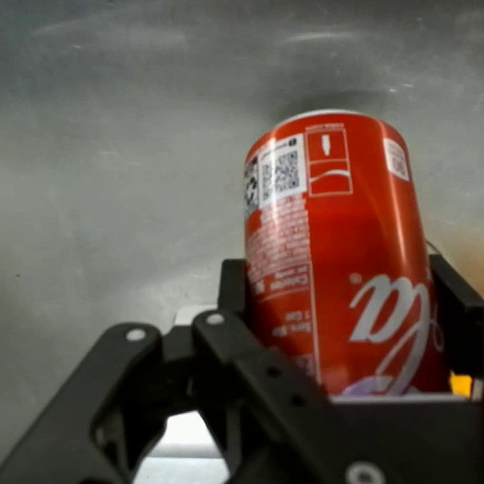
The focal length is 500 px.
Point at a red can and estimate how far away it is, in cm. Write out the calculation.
Position in the image: (338, 216)
Edge pixels: (247, 274), (424, 243)
Span in pixels = sqrt((424 - 247)**2 + (274 - 243)**2) = 180 px
Actual span ~ 5.2 cm
Depth = focal length * actual span / span in pixels = 500 * 5.2 / 180 = 14.4 cm
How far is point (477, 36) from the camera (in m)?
0.17
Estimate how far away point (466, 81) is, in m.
0.18
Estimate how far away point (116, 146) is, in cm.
20.2
